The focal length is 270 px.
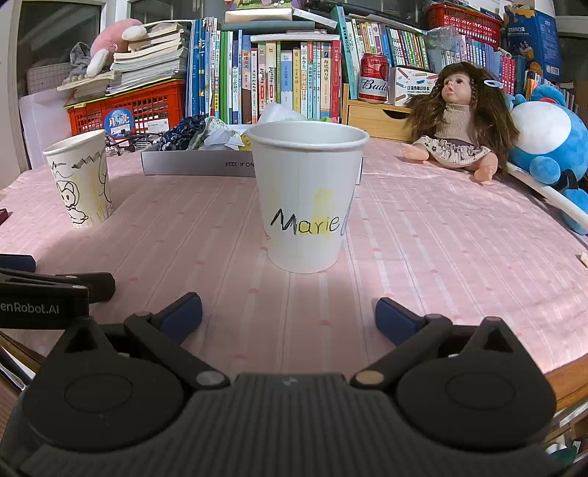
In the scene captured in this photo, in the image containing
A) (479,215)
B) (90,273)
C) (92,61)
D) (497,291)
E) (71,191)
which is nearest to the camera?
(90,273)

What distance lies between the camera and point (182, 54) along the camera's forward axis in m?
0.482

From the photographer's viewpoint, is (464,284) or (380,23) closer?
(464,284)

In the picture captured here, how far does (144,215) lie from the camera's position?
252 millimetres

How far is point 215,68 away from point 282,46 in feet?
0.542

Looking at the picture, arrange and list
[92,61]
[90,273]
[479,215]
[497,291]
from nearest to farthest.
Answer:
[90,273]
[497,291]
[479,215]
[92,61]

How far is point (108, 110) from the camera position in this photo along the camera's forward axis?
544 millimetres

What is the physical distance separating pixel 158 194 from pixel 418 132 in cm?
46.5

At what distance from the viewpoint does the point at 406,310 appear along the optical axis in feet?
0.354

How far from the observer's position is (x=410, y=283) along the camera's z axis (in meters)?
0.177

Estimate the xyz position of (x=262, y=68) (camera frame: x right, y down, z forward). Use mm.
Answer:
(-65, -387, 553)

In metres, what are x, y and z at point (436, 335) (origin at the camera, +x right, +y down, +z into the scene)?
(0.046, 0.032, 0.073)

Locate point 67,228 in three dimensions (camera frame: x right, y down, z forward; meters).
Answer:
(-0.244, -0.007, 0.227)

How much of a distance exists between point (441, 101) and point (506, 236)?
1.101 feet

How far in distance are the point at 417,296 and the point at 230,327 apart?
12.0 cm

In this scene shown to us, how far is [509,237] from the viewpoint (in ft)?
0.757

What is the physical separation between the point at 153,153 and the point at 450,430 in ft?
1.304

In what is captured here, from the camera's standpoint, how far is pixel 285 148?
135mm

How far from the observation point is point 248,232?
228mm

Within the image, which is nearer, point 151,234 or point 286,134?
point 286,134

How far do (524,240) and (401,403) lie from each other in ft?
0.990

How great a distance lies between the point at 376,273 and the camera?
18.5 cm
